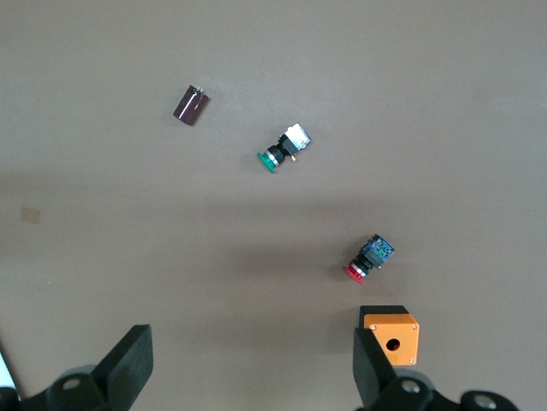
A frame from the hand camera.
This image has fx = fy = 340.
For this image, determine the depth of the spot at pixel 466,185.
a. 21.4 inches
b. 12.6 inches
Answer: a.
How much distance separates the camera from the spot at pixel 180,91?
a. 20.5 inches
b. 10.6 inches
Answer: a.
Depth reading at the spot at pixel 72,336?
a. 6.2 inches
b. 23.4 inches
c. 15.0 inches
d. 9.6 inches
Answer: b.
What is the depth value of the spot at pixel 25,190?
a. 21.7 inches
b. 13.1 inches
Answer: a.
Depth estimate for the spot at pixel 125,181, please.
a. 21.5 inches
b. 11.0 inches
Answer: a.
